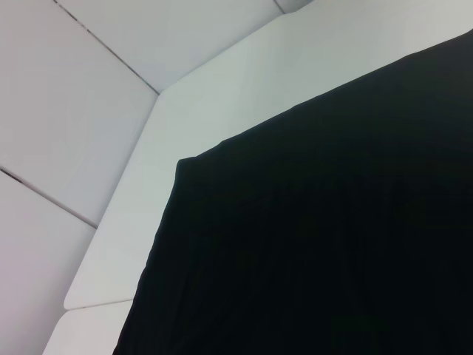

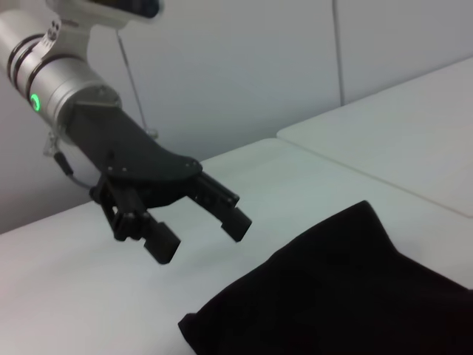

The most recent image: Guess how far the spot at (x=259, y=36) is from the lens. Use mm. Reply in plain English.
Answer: Estimated at 810 mm.
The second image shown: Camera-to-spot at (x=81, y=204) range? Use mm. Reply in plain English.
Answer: The spot at (x=81, y=204) sits about 776 mm away.
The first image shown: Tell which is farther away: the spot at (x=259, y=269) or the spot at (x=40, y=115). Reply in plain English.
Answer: The spot at (x=40, y=115), by depth.
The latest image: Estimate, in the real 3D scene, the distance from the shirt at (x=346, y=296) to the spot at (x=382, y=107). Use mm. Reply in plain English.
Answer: About 540 mm.
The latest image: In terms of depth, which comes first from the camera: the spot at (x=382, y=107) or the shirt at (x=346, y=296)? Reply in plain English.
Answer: Going with the shirt at (x=346, y=296).
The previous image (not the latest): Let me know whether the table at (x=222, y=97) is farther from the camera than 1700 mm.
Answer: no
